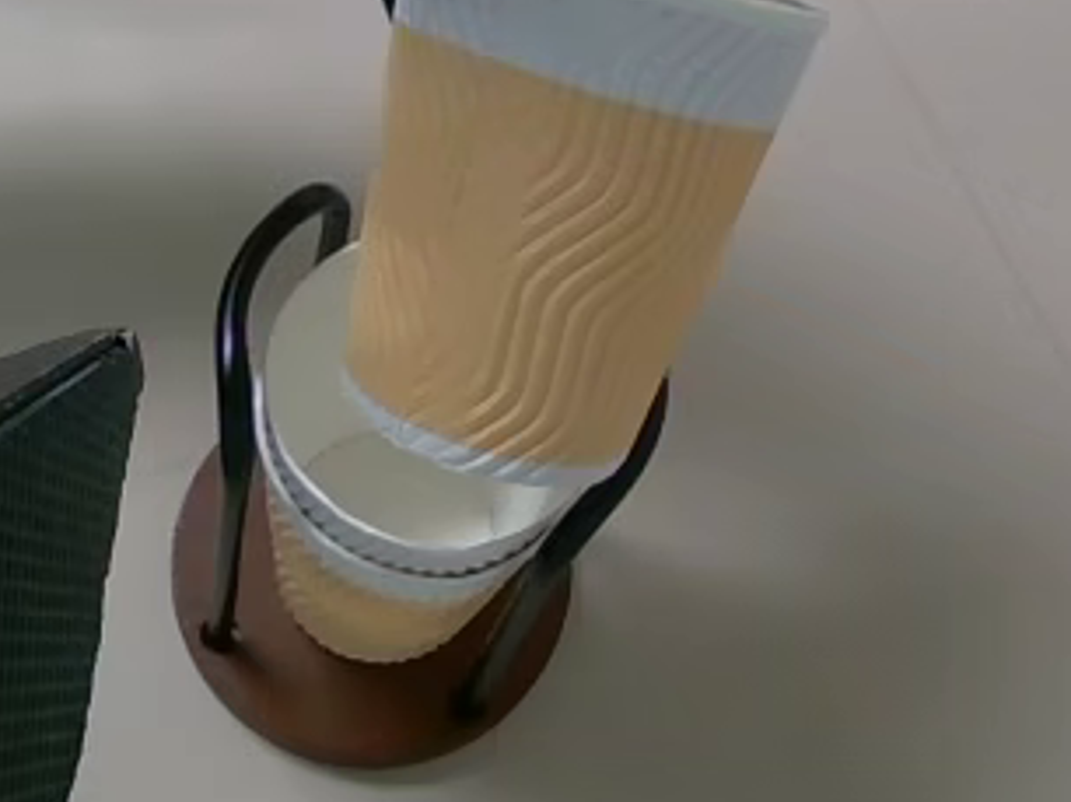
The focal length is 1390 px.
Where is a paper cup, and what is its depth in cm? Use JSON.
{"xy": [589, 92], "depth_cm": 20.5}
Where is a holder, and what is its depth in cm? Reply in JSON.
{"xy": [320, 705], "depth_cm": 33.5}
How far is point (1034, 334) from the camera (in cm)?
44.0
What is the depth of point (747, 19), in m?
0.200
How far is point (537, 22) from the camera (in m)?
0.203
